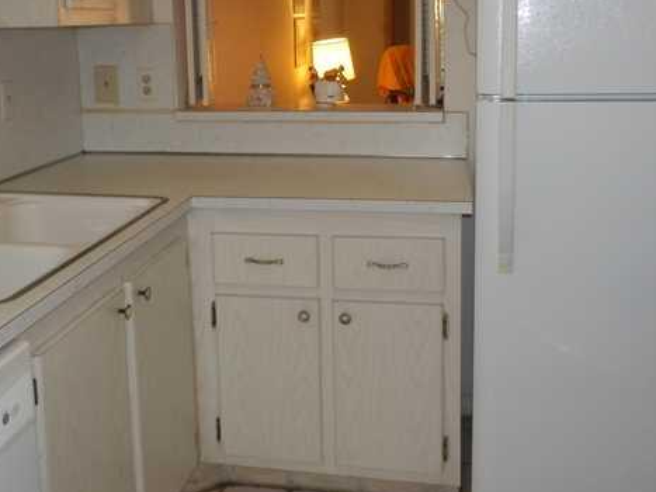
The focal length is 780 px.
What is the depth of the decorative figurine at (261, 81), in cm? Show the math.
Edges: (260, 61), (260, 108)
Real span: about 16.7 cm
Span in pixels = 108 - 61 = 47 px
Distance from the camera = focal length * real span / span in pixels = 780 * 16.7 / 47 = 277.1 cm
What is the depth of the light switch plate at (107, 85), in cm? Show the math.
Edges: (105, 64), (106, 106)
Real span: about 14.7 cm
Span in pixels = sqrt((106 - 105)^2 + (106 - 64)^2) = 42 px
Distance from the camera = focal length * real span / span in pixels = 780 * 14.7 / 42 = 273.0 cm
